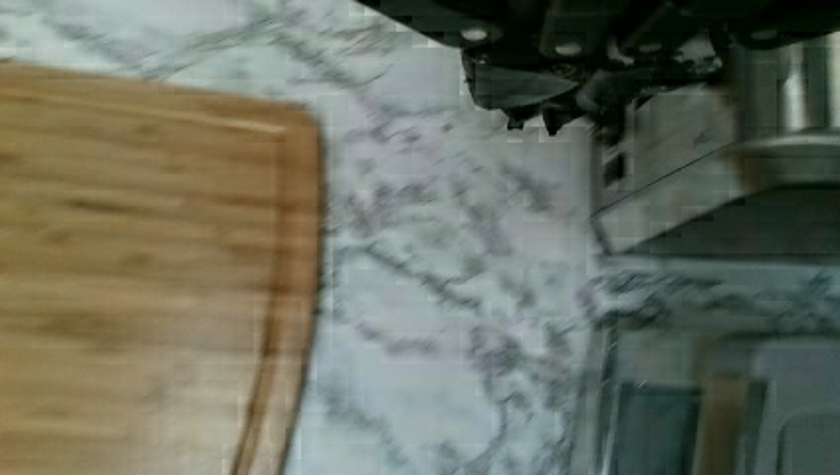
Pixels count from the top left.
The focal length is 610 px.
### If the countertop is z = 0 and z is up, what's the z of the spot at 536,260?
Approx. 0.0 cm.

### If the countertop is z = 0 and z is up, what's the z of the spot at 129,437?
Approx. 1.8 cm.

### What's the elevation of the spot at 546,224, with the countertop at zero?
Approx. 0.0 cm.

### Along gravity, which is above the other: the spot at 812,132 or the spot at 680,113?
The spot at 812,132.

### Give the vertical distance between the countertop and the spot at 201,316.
Approx. 1.8 cm.

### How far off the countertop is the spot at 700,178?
Approx. 13.3 cm.

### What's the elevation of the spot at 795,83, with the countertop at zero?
Approx. 17.8 cm.

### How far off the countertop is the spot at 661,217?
Approx. 9.2 cm.

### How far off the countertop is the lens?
Approx. 40.4 cm.

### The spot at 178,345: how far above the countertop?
Approx. 1.8 cm.

